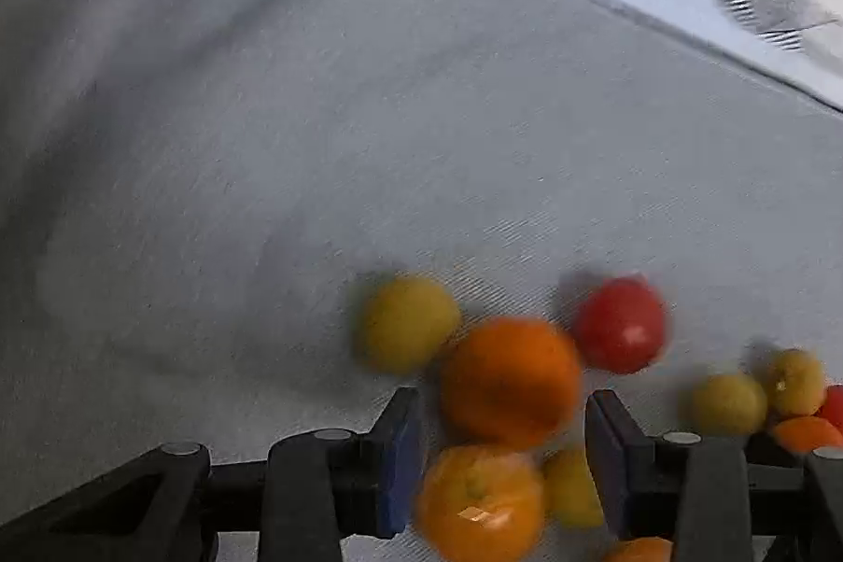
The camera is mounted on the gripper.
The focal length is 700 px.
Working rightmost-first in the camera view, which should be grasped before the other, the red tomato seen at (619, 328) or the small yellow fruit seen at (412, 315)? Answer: The red tomato
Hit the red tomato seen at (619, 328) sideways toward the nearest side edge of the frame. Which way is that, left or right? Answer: Right
